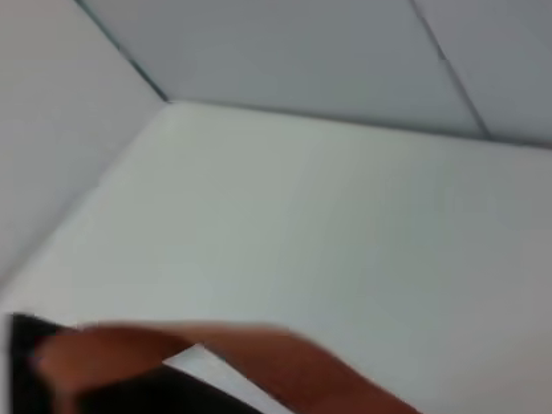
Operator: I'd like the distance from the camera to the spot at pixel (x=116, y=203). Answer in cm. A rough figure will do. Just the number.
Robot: 77
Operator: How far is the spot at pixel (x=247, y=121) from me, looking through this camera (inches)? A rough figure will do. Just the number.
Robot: 29
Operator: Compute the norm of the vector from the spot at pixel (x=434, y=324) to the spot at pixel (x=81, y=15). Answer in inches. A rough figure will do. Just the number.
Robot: 20
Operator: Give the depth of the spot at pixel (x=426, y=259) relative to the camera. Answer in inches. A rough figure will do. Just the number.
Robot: 19
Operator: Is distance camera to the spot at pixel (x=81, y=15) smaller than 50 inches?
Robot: Yep.
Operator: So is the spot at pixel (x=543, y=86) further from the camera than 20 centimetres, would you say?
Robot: Yep.
